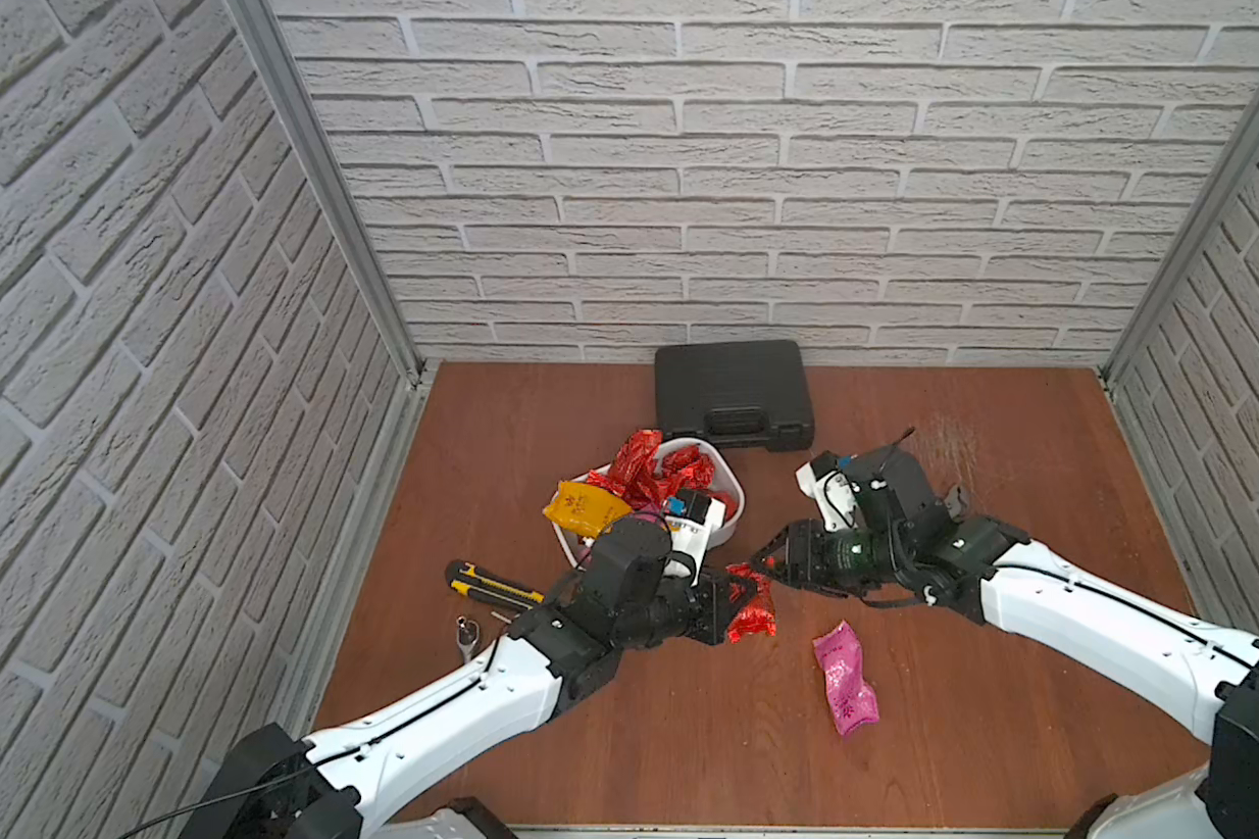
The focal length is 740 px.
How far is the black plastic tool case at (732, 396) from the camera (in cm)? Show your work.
Endpoints: (656, 396), (808, 396)
Physical size ≈ 24.0 cm
Apparent size = 808 − 656 = 152 px
Depth = focal length × physical size / apparent size = 740 × 24.0 / 152 = 116.8 cm
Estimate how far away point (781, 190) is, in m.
1.028
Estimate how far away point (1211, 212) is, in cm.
100.4
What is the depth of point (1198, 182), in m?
1.011
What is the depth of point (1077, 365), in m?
1.259
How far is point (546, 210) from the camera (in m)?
1.046
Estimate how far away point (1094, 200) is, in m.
1.038
